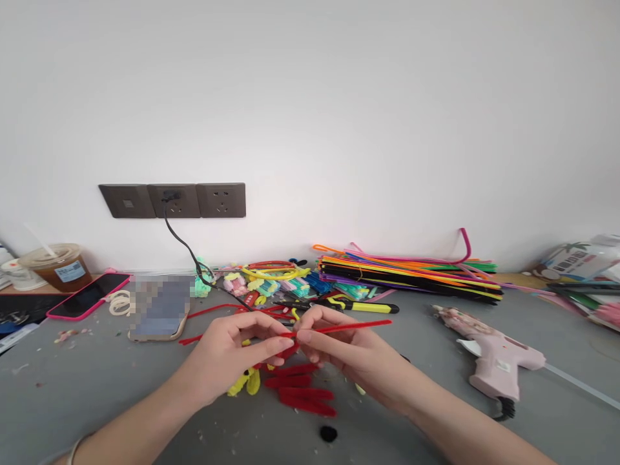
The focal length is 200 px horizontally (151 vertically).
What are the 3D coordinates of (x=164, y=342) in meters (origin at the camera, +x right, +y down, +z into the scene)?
(-0.209, 0.218, 0.246)

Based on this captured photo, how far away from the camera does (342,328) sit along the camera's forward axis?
0.235 meters

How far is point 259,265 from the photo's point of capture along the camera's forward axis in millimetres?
431

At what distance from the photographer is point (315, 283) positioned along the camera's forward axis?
0.400m

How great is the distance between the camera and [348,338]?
24.3 centimetres

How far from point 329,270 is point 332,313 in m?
0.128

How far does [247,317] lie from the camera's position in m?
0.209

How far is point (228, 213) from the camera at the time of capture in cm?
34.5

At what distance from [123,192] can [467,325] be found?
60.0 cm

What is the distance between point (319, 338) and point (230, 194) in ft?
0.952

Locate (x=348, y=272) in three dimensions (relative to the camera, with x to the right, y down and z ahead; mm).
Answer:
(60, 91, 384)

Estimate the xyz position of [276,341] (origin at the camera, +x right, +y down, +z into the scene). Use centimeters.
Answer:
(-3.4, 14.6, 20.3)

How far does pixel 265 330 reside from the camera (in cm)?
22.8

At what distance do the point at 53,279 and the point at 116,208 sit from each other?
24.6cm

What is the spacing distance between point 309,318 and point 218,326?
0.100 m

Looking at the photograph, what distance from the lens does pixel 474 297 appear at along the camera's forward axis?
18.02 inches

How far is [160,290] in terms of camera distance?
0.326m
